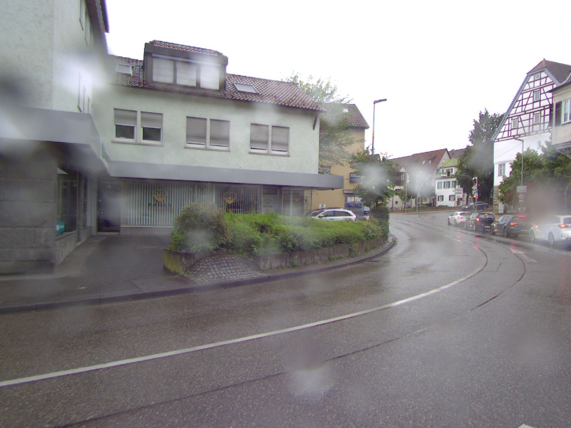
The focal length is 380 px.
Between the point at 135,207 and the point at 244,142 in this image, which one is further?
the point at 244,142

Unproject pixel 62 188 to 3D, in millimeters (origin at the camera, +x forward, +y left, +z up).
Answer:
(17977, 10566, 1173)

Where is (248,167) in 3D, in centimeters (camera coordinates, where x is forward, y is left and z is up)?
(1898, 182, 221)

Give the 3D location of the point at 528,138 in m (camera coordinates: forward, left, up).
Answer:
(50.39, -31.79, 9.43)

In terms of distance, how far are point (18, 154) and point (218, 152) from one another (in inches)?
440

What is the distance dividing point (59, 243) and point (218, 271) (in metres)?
4.43

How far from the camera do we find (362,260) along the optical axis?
13.3 meters

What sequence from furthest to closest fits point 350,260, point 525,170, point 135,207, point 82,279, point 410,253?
point 525,170 > point 135,207 > point 410,253 > point 350,260 > point 82,279

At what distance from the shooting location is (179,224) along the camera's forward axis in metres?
9.85

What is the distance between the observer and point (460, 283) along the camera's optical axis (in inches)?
340

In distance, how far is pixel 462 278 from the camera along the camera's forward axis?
29.7 ft

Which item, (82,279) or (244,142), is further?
(244,142)

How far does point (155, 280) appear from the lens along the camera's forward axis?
8.47 meters

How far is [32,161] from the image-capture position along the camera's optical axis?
8.61 metres

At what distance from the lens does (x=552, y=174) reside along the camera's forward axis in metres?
34.5

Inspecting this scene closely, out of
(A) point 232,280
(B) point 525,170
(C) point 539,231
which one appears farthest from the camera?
(B) point 525,170

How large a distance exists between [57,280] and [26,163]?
8.83 feet

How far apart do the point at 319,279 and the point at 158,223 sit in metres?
9.42

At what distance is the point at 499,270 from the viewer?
34.0ft

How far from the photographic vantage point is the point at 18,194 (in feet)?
28.0

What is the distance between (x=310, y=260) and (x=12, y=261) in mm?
7787

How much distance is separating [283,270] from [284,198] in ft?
46.7

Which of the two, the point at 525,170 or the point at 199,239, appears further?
the point at 525,170
